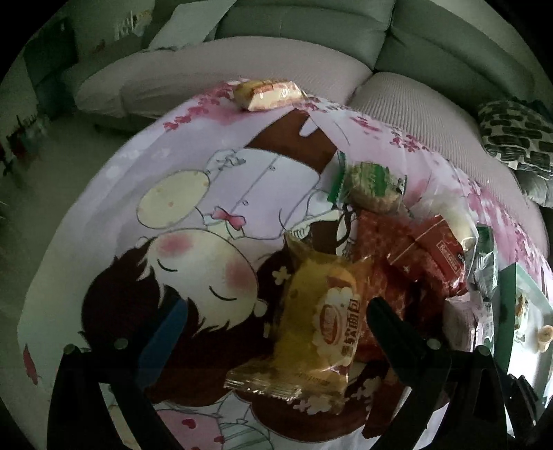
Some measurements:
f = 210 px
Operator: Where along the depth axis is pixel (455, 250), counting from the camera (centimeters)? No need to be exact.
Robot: ~12 centimeters
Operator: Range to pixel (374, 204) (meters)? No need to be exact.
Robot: ~0.16 meters
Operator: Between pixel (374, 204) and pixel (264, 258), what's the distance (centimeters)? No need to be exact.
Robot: ~10 centimeters
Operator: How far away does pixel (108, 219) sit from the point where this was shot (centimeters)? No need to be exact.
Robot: ~15 centimeters
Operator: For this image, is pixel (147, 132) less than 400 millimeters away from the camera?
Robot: yep
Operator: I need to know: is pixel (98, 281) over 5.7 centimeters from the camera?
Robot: yep
